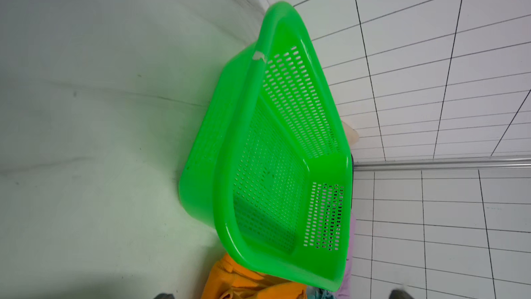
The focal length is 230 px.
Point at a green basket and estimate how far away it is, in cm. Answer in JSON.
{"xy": [265, 182], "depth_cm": 38.5}
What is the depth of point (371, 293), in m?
0.816
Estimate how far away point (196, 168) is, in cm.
21.1
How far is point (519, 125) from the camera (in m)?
0.580
